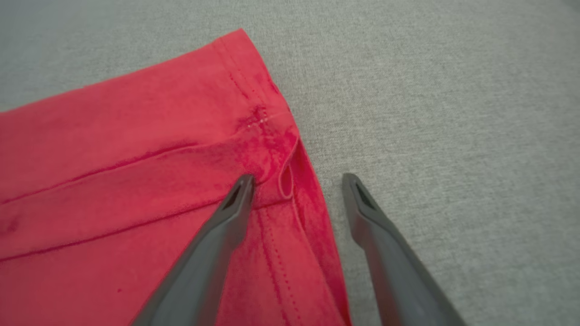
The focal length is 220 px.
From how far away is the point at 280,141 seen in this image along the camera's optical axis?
10.9 cm

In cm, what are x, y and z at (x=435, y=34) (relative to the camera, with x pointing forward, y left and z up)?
(15.3, -10.1, 9.0)

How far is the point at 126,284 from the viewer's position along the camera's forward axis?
0.088 metres

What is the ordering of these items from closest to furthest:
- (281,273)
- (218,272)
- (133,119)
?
(218,272) → (281,273) → (133,119)

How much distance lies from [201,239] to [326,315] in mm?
53

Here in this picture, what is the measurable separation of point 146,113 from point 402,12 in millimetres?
191

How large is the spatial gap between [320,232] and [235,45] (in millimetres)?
121

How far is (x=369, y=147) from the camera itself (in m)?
0.112

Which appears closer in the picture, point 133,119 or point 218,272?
point 218,272

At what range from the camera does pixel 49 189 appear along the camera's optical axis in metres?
0.104

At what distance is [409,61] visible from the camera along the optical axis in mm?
140

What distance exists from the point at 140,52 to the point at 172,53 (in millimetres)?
25

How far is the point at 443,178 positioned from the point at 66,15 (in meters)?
0.333

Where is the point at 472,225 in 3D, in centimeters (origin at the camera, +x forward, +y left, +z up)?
(9.4, -7.8, -2.6)

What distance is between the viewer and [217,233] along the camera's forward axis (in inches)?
2.85

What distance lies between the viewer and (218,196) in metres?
0.101

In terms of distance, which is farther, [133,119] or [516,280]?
[133,119]

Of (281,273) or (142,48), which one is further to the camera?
(142,48)

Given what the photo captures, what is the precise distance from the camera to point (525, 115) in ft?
0.392

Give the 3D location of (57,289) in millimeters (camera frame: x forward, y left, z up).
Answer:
(88, 98, -53)

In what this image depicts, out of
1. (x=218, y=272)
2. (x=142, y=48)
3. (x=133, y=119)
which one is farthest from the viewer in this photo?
(x=142, y=48)

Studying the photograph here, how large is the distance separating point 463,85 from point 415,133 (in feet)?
0.165

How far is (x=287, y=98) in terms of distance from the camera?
0.419 ft
